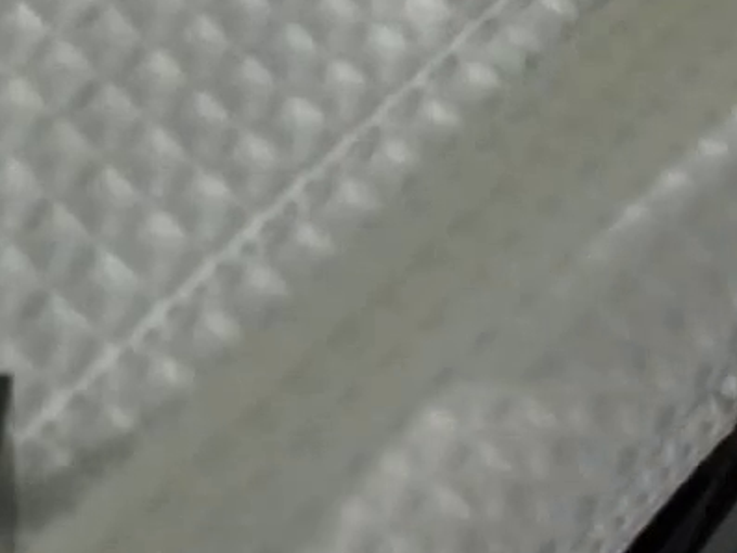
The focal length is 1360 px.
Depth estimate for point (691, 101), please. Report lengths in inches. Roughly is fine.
9 in
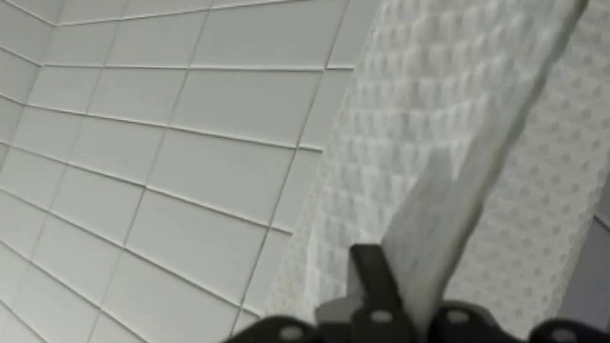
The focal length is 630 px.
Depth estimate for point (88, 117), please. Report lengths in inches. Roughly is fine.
35 in
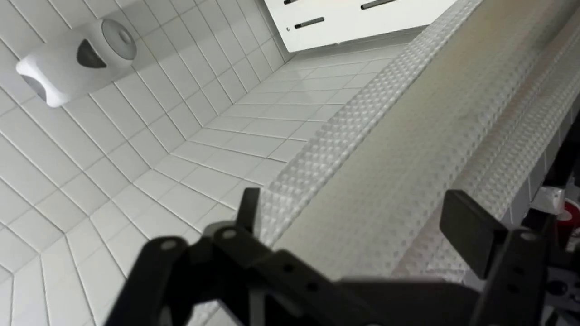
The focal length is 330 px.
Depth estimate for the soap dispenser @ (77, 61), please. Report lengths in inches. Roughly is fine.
29 in
